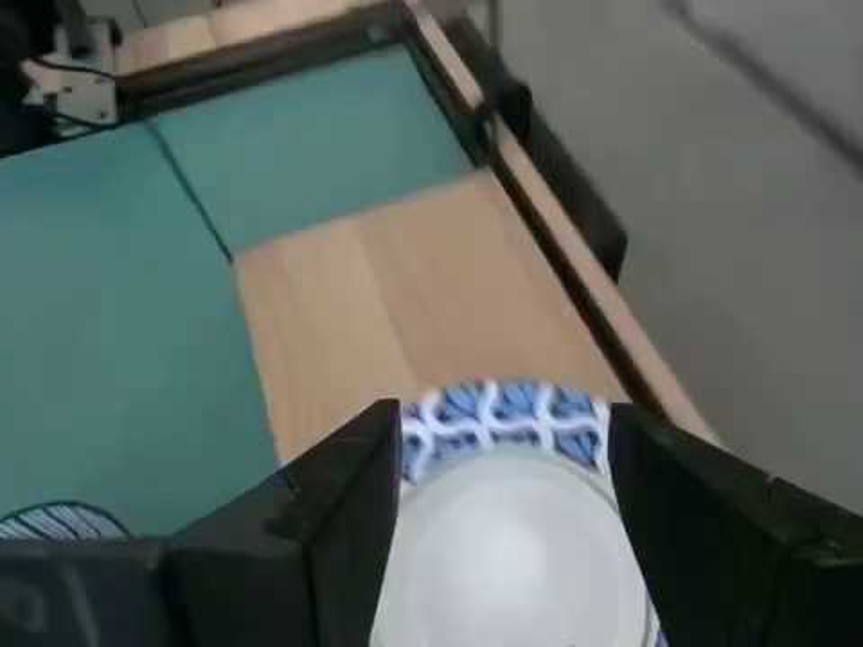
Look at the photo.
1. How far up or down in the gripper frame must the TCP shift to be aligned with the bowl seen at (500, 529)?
Shift 125 mm down to line up.
